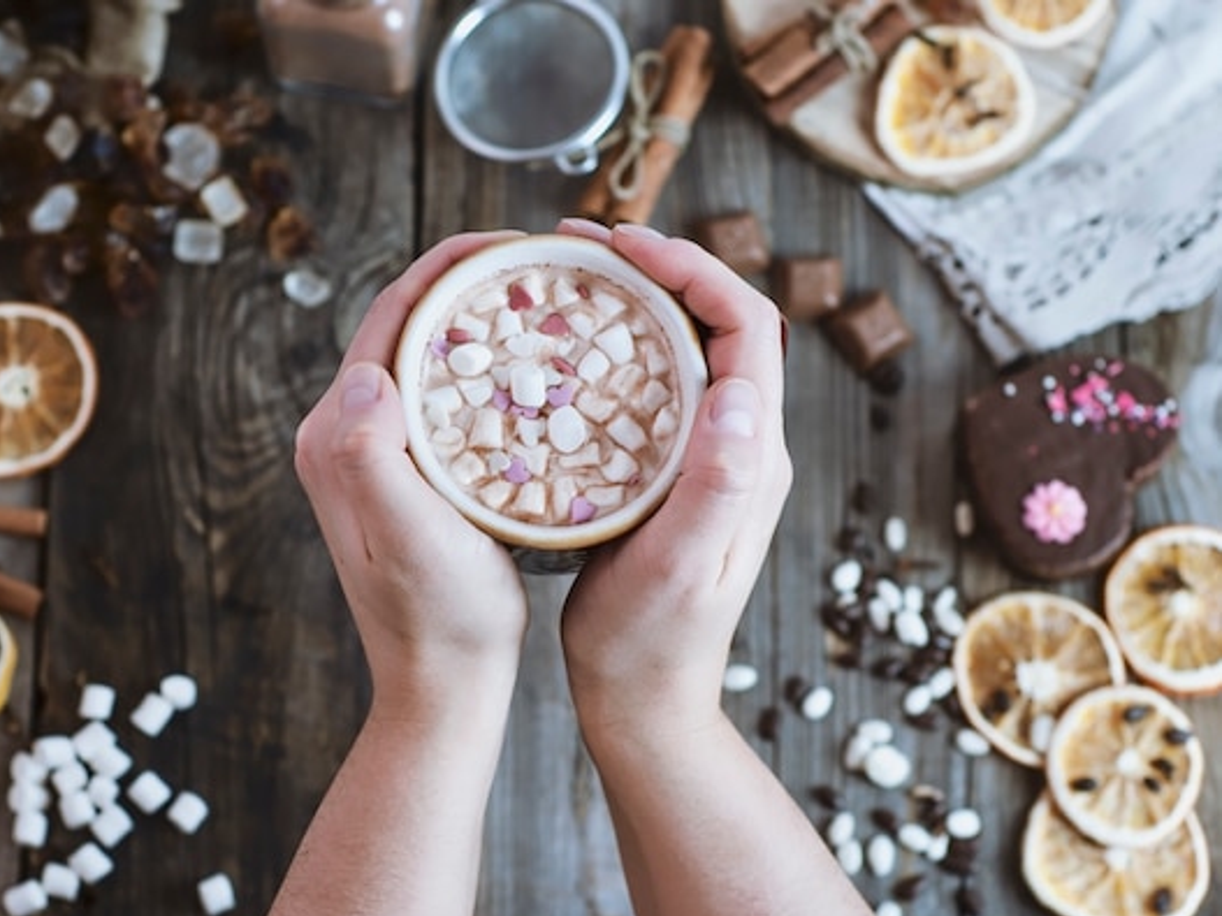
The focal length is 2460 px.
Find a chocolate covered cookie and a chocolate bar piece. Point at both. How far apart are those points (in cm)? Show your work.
Chocolate covered cookie: pixel (1065, 460), depth ≈ 87.0 cm
Chocolate bar piece: pixel (868, 332), depth ≈ 87.7 cm
Gap in the image plane ≈ 8.2 cm
Depth gap = 87.7 - 87.0 = 0.7 cm
Total distance = sqrt(gap in the image plane^2 + depth gap^2) = sqrt(8.2^2 + 0.7^2) = 8.2 cm
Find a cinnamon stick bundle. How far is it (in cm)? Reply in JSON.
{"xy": [659, 147], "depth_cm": 88.3}
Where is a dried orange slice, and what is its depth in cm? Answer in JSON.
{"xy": [1114, 875], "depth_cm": 86.1}
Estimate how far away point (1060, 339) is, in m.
0.886
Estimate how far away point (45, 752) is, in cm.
86.5
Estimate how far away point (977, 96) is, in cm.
88.0
